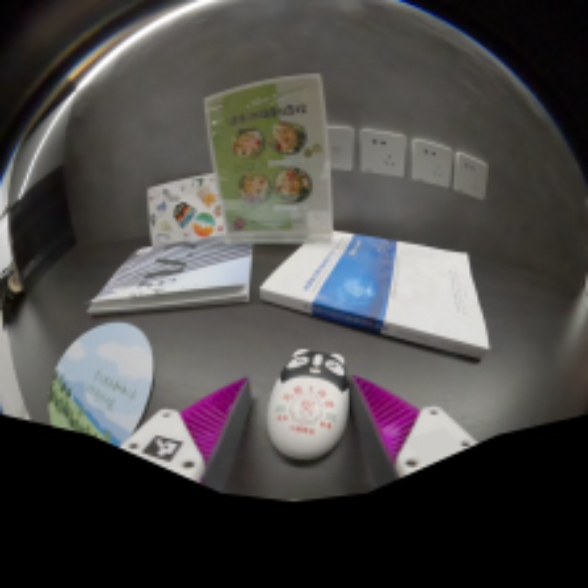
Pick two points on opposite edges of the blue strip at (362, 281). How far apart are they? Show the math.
Physical size: about 8.1 cm
Edge pixels: (331, 273), (390, 288)
Apparent size = sqrt((390 - 331)^2 + (288 - 273)^2) = 61 px
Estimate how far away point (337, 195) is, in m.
0.421
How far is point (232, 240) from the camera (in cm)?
44.0
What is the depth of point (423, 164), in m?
0.338
